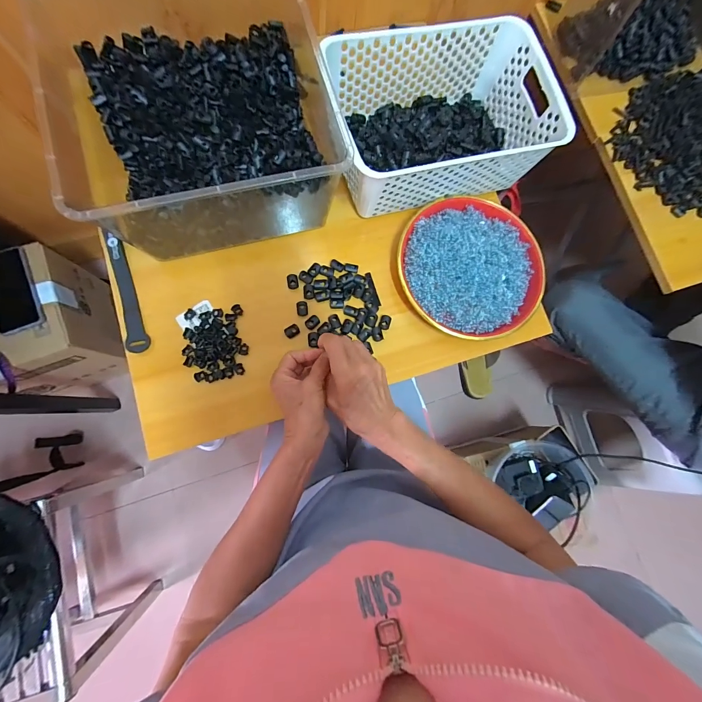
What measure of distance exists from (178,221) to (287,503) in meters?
0.37

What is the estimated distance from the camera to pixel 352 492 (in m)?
0.39

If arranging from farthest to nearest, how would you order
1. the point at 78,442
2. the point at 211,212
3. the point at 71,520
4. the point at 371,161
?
the point at 78,442
the point at 71,520
the point at 371,161
the point at 211,212

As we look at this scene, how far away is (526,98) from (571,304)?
37.6 centimetres

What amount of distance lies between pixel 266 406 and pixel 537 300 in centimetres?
41.8

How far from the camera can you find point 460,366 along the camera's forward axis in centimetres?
98.3

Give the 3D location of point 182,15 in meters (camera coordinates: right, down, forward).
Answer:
(-0.252, -0.500, 0.477)

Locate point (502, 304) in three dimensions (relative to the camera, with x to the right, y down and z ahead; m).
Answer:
(0.221, -0.068, 0.467)

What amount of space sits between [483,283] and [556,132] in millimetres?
226

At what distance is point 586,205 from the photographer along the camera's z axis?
0.81 metres

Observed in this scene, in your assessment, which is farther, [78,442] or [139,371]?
[78,442]

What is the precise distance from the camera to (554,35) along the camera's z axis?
0.60 meters

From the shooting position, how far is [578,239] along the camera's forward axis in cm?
88.9

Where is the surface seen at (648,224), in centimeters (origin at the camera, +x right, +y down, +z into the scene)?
(51.1, -21.7, 54.9)

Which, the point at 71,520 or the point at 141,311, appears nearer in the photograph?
the point at 141,311

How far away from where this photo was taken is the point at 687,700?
0.499 ft

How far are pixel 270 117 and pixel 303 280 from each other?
0.757ft

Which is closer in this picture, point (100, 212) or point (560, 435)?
point (100, 212)

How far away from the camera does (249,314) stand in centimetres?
44.9

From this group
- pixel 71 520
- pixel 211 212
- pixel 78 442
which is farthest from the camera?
pixel 78 442

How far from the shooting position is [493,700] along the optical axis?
14.6cm

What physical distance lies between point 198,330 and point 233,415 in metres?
0.12

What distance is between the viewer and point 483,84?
1.713 feet
